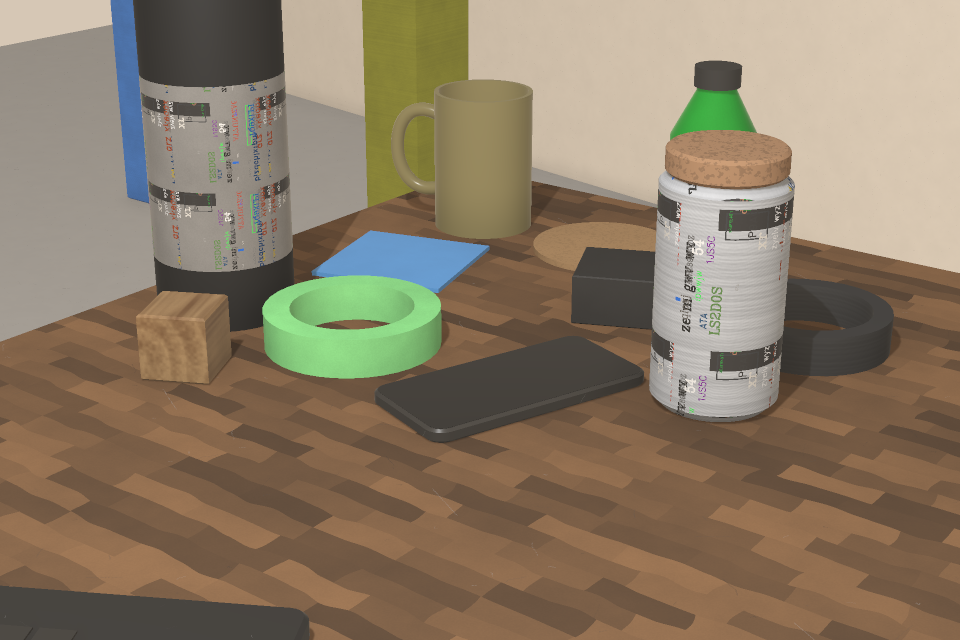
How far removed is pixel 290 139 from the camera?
15.502ft

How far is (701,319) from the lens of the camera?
81.5 centimetres

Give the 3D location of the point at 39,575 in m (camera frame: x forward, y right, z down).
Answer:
(0.692, -0.198, 0.115)

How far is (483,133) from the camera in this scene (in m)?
1.098

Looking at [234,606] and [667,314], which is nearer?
[234,606]

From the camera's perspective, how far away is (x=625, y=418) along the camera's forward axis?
845 mm

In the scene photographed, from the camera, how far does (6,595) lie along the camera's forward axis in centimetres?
65.4

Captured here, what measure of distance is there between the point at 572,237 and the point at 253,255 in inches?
10.56

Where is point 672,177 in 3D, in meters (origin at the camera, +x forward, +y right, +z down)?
(0.811, 0.101, -0.075)

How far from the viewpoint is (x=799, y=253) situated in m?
1.099

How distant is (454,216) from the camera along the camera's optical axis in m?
1.129

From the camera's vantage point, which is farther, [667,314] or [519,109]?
[519,109]

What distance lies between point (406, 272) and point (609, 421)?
0.848 ft

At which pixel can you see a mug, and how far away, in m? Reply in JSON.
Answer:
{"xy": [476, 157], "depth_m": 1.105}

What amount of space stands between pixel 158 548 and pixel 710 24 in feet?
10.846

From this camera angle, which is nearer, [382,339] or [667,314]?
[667,314]

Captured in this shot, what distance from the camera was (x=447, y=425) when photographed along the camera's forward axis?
818mm

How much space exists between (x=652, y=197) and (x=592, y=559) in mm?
3470
